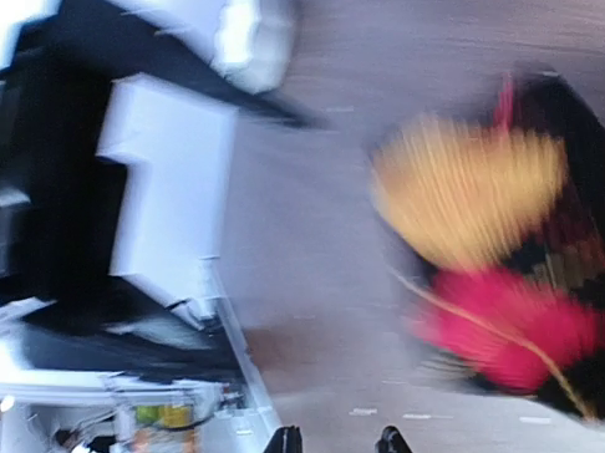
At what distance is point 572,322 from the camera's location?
0.099m

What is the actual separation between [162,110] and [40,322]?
56.0 cm

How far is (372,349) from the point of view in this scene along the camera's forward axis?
23.0 centimetres

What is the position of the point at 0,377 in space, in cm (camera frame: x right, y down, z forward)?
(-60.1, 29.8, 65.5)

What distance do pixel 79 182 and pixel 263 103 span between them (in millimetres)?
79

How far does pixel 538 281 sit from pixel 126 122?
0.635 metres

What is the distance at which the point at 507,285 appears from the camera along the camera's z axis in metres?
0.112

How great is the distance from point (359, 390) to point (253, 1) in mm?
342

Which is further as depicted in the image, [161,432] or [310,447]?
[161,432]

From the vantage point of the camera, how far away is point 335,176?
0.922 feet

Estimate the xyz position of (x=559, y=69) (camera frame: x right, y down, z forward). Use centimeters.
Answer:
(8.8, -5.5, 12.0)

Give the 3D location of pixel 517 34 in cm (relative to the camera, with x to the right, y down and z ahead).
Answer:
(8.3, -7.5, 13.8)

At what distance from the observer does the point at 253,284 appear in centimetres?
46.0

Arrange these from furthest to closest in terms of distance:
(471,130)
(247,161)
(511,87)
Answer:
(247,161), (471,130), (511,87)

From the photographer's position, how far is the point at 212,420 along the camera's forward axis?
0.670 m

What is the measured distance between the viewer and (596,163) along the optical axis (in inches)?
4.12

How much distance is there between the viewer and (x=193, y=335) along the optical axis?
0.150m

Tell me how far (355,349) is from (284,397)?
0.143 metres

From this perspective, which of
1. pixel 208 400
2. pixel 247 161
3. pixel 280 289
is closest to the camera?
pixel 280 289

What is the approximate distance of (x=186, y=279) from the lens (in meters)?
0.744

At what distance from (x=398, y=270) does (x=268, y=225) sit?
0.730 ft

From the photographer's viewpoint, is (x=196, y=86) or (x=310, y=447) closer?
(x=196, y=86)

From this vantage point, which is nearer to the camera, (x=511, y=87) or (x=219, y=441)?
(x=511, y=87)
